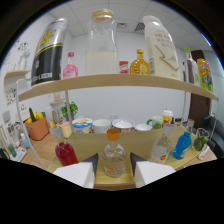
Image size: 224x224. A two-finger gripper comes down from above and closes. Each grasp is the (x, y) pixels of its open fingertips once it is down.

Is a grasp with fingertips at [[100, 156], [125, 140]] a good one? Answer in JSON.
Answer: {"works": true}

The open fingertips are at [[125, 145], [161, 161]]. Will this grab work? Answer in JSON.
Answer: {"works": false, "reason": "finger_hits_object"}

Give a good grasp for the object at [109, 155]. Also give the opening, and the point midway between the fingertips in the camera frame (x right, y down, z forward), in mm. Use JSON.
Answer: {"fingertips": [[98, 149], [128, 148]], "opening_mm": 46, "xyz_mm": [2, 56, 123]}

